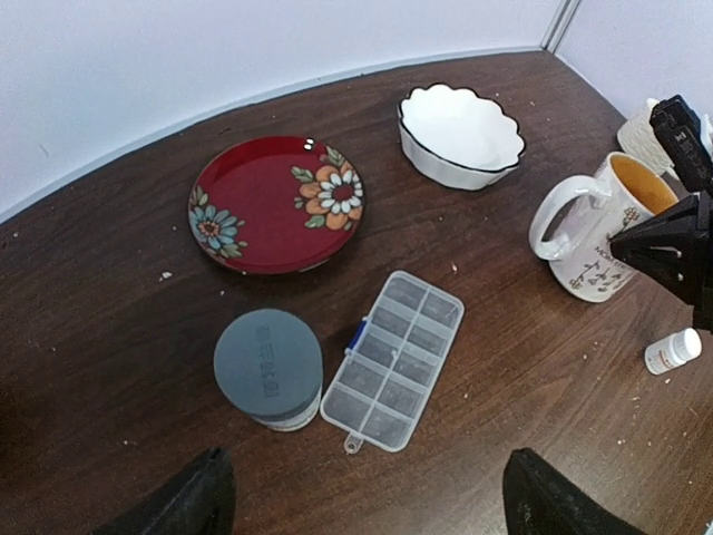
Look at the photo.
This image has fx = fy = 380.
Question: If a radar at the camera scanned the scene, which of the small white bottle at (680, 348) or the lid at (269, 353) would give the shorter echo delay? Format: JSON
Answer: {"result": "the lid"}

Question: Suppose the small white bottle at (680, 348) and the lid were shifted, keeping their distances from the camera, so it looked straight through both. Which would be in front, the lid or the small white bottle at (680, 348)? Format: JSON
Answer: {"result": "the lid"}

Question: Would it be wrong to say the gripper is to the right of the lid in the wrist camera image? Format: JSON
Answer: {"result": "no"}

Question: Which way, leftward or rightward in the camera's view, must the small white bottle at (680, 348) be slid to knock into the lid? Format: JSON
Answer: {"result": "leftward"}

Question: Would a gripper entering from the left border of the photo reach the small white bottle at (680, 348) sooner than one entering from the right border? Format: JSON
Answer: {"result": "no"}

